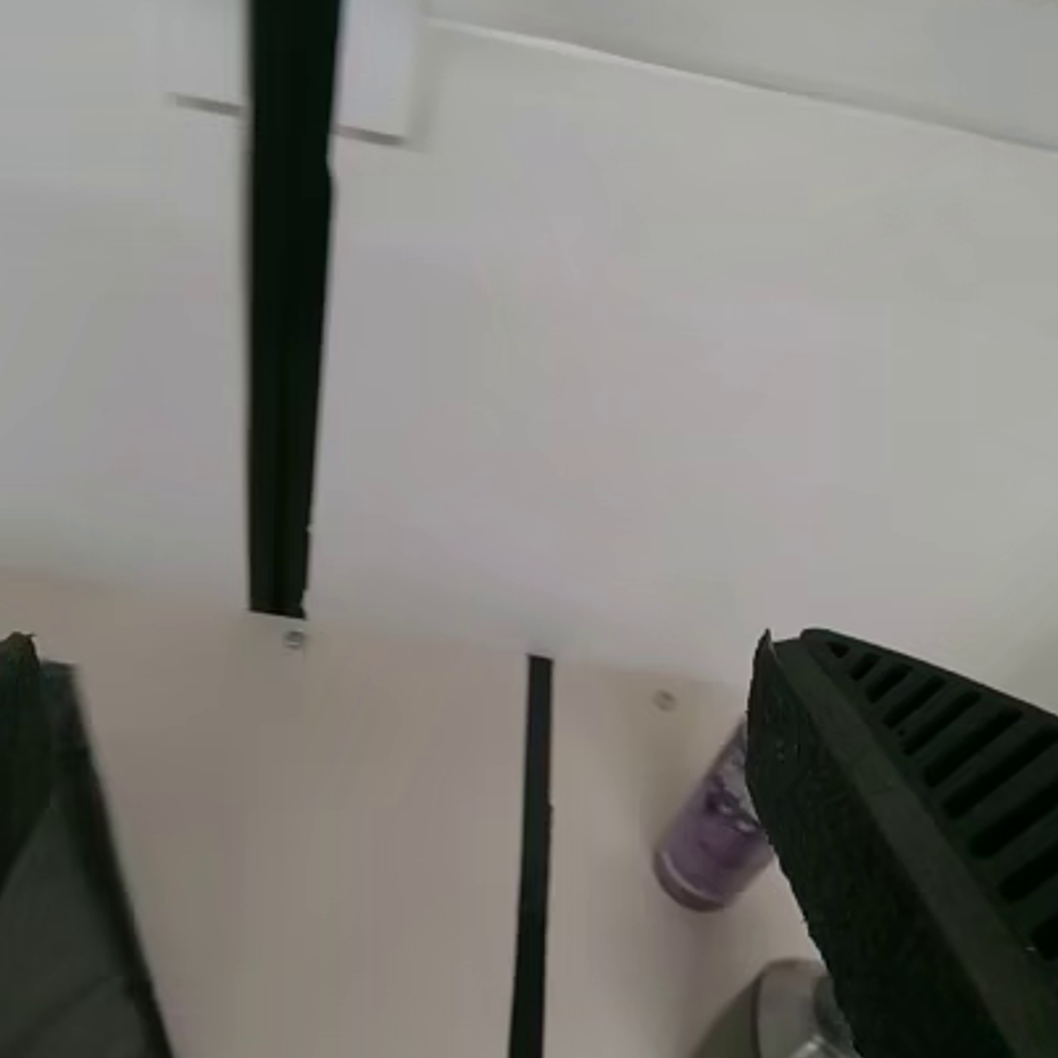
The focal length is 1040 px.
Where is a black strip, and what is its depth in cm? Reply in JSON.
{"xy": [293, 96], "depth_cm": 42.5}
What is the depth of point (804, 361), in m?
0.518
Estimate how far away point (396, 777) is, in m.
0.648
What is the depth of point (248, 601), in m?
0.699
